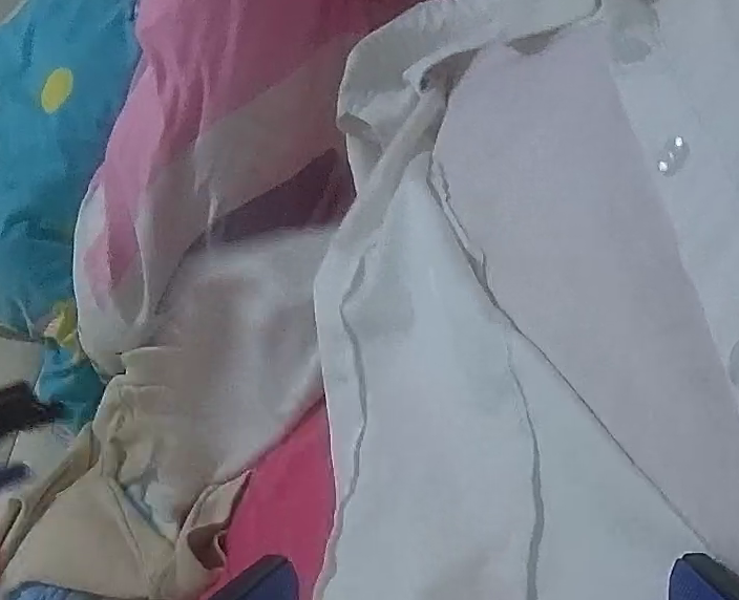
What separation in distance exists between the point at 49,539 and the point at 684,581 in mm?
711

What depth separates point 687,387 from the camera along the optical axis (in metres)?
0.17

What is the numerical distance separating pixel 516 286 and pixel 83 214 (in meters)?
0.63

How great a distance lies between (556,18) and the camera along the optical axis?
344 mm

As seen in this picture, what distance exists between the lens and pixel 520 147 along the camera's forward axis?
0.32 metres

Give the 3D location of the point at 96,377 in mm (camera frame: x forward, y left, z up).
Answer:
(965, 353, -91)

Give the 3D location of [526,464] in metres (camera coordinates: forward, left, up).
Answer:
(0.215, -0.044, -0.046)

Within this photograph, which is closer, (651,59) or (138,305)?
(651,59)

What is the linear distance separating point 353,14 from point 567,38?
0.951 ft

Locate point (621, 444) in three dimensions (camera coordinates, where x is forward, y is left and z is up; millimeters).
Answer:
(180, -60, -34)

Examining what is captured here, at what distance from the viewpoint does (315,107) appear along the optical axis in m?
0.56

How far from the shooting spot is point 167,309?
2.312ft

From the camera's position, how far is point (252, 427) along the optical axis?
0.55 meters

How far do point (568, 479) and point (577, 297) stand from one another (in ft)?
0.19

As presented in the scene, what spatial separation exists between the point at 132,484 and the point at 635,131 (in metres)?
0.68

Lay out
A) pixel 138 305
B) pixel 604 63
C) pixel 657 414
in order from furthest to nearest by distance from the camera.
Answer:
pixel 138 305 → pixel 604 63 → pixel 657 414

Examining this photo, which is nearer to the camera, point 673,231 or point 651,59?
point 673,231

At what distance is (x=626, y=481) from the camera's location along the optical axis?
0.17 meters

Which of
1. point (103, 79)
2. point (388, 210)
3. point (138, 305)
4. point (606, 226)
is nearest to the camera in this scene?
point (606, 226)

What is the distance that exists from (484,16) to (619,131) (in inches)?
8.52

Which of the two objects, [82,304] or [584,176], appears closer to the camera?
[584,176]

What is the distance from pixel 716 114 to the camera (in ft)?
0.66

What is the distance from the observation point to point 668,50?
24.0 centimetres
